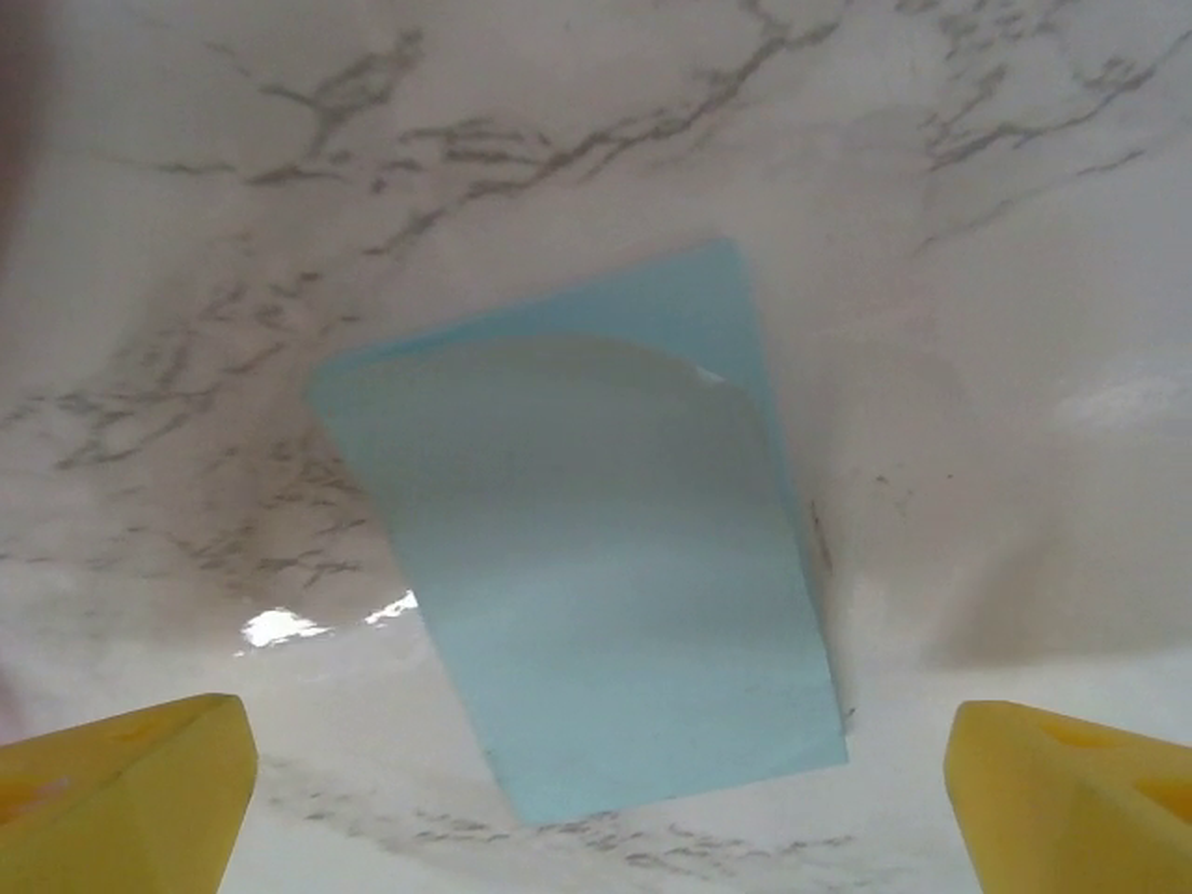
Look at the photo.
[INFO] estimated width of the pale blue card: 51mm
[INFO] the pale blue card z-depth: 100mm
